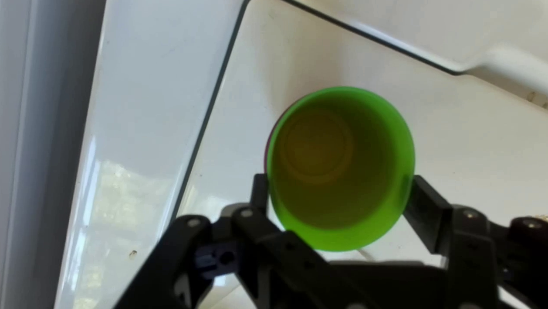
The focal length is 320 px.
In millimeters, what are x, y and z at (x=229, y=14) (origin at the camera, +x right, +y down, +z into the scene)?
(-31, -99, 227)

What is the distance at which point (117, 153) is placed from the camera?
26.2 cm

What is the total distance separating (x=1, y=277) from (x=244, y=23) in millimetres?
371

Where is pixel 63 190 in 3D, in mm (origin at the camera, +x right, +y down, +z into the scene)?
(-276, 47, 421)

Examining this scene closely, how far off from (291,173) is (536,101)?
23.1cm

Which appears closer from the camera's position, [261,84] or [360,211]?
[360,211]

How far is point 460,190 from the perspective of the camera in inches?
11.66

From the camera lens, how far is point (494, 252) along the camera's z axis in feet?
0.300

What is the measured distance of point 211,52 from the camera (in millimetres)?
237

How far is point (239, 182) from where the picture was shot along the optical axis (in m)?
0.283

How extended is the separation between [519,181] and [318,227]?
234 millimetres

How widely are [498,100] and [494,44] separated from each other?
0.158 ft

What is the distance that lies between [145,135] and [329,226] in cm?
16.5

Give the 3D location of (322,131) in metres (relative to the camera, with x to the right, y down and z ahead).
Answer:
(0.036, -0.017, 0.242)

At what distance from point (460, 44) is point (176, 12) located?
0.212 m

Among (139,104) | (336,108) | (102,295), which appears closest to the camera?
(336,108)

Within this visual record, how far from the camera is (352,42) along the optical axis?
0.240 metres

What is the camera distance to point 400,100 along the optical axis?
260 mm

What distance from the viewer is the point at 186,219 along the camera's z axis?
112 mm

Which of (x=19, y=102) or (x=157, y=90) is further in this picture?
(x=19, y=102)

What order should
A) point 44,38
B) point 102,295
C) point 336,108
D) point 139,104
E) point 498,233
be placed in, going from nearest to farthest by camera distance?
point 498,233, point 336,108, point 139,104, point 44,38, point 102,295

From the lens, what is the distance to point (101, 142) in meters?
0.256

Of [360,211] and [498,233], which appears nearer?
[498,233]
